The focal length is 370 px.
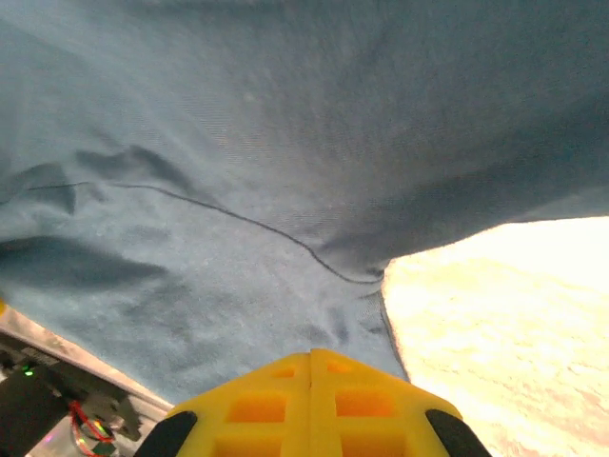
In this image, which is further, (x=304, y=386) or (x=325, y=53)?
(x=325, y=53)

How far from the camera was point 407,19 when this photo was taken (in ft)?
0.276

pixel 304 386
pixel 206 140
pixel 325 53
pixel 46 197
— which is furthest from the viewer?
pixel 46 197

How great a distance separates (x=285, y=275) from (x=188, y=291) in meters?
0.060

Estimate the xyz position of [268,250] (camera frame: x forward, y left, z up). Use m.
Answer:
(0.142, 0.014, -0.008)

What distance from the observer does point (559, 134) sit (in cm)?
8.4

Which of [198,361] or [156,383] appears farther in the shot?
[156,383]

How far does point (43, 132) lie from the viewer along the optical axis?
6.40 inches

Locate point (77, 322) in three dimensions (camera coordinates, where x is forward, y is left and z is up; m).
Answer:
(0.226, 0.140, -0.057)

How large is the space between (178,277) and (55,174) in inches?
3.00

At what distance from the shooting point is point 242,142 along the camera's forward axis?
121mm

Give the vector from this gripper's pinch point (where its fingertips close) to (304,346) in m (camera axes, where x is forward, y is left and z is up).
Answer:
(0.070, 0.002, -0.016)

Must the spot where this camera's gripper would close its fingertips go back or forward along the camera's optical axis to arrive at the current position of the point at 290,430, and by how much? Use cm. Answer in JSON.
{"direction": "back", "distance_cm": 3.5}

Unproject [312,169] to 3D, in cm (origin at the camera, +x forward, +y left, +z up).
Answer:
(11.6, -0.2, 1.8)

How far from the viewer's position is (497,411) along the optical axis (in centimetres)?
13.7

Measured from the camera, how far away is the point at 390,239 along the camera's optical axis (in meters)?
0.117

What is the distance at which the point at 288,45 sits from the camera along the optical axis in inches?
3.86

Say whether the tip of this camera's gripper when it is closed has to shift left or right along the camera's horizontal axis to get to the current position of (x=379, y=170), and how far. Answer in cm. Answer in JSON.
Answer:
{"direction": "right", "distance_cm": 2.0}

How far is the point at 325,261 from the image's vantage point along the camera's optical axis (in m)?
0.133

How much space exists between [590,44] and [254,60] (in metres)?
0.078

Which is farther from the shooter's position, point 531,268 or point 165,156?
point 165,156

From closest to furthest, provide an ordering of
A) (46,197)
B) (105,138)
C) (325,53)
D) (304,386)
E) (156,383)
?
(304,386), (325,53), (105,138), (46,197), (156,383)

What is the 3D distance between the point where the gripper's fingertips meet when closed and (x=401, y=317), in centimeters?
5.2

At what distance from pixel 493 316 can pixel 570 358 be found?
1.00 inches

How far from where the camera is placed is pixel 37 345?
33.4cm

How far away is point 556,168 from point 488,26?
0.120 ft

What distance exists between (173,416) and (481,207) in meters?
0.088
